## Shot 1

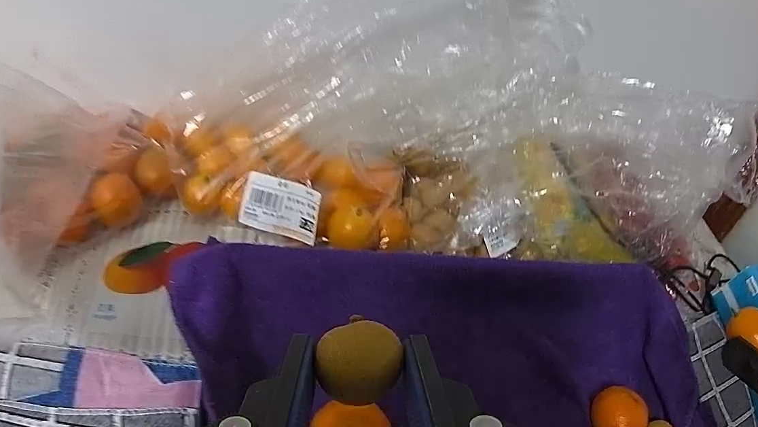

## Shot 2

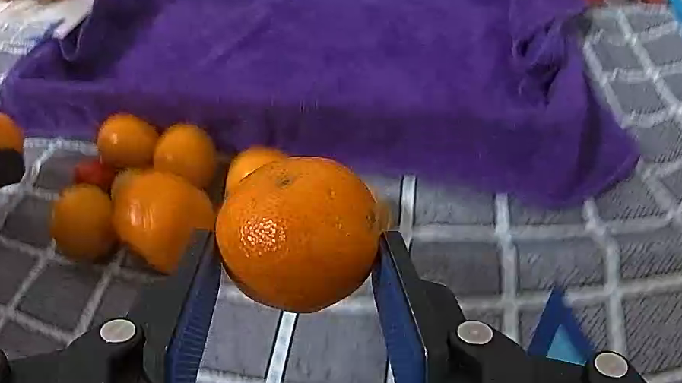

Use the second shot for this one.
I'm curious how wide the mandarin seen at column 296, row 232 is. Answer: approx. 1.6 inches
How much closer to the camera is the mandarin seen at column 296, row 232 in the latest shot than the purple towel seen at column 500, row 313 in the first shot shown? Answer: 6.6 inches
